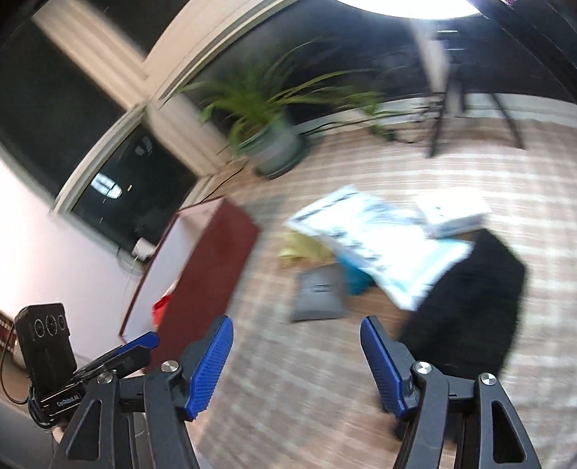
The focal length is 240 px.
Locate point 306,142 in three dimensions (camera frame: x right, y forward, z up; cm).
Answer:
(4.1, 52.4, 21.4)

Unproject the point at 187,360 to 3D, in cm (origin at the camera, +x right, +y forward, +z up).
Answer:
(-3.9, 7.5, -4.7)

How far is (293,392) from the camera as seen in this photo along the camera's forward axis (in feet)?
0.750

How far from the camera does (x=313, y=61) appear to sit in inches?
16.01

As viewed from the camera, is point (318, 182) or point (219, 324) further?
point (318, 182)

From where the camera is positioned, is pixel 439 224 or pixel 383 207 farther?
pixel 383 207

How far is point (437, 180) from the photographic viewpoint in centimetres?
28.3

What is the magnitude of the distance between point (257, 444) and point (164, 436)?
0.850 feet

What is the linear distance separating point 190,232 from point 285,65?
423mm

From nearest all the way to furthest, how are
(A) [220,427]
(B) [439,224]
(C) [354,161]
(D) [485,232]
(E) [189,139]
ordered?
(D) [485,232] → (B) [439,224] → (A) [220,427] → (C) [354,161] → (E) [189,139]

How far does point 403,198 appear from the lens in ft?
0.985

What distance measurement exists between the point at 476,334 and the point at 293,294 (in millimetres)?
230

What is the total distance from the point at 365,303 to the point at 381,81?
0.408 metres

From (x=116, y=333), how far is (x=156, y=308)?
29.6 cm

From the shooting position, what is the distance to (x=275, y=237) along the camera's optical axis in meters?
0.406

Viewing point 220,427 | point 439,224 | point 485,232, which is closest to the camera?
point 485,232

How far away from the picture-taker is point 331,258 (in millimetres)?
311

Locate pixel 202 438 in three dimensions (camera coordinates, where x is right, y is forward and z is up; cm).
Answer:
(-13.5, 24.2, -30.1)

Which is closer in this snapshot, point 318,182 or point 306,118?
point 318,182

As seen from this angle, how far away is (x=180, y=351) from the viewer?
0.974 ft

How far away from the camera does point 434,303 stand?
0.156 m

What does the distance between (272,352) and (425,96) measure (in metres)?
0.536

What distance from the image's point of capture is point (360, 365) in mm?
209
